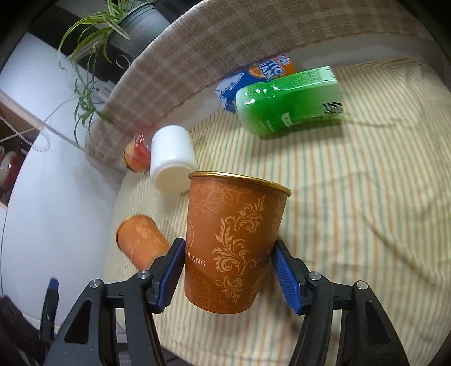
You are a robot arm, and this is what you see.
Q: Measuring each object's horizontal distance from the right edge of the image, which is closer, the green bottle located at <307, 95> or the orange paper cup located at <235, 212>?
A: the green bottle
Q: Which way should the green bottle located at <307, 95> slide to get closer to the centre of the photo, left or right?
A: left
Q: If a photographer sorted just the green bottle located at <307, 95> and the orange paper cup located at <235, 212> into near and far layers, would the orange paper cup located at <235, 212> go in the background or the foreground?
A: the foreground
Q: Suppose someone stood far beyond both objects, looking straight back toward the camera. Which would be nearer to them, the white cup located at <172, 158> or the green bottle located at <307, 95>?
A: the white cup
